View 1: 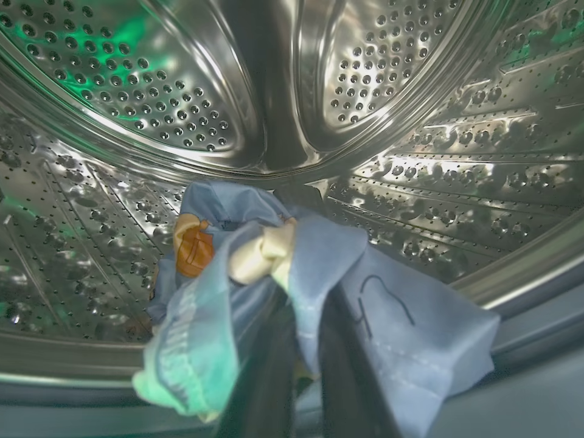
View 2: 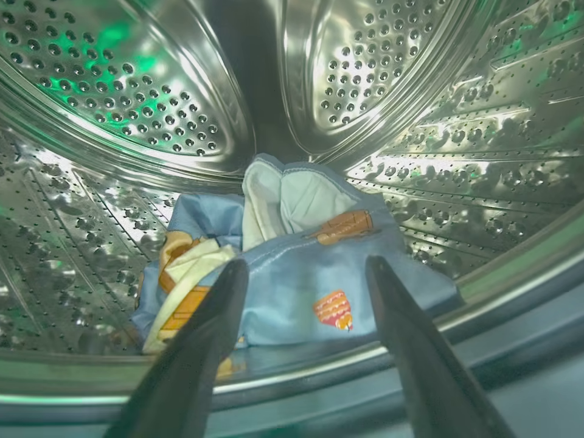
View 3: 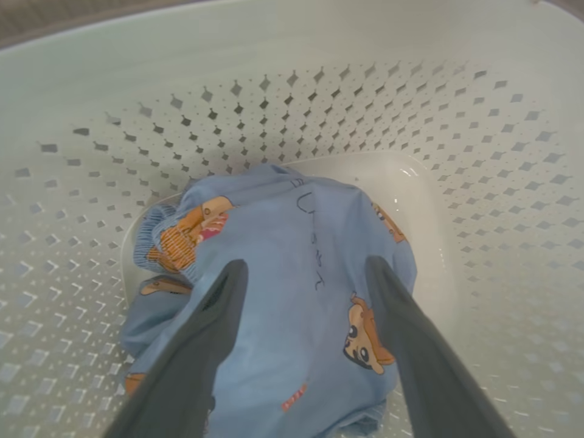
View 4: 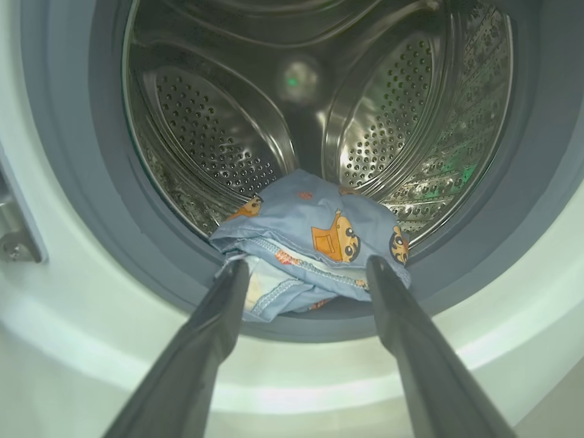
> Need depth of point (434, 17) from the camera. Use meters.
0.424
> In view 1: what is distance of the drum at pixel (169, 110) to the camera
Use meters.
0.344
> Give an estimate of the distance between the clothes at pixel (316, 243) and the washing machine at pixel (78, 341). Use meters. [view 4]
0.184
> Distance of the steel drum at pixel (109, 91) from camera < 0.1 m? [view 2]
no
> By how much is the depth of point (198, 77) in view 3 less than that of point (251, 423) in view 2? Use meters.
0.020
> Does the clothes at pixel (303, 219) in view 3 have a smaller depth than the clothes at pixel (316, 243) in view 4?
yes
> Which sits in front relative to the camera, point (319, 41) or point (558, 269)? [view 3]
point (319, 41)
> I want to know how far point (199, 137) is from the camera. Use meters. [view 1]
0.371
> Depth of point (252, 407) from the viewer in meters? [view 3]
0.155
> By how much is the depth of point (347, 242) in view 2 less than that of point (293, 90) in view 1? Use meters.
0.148
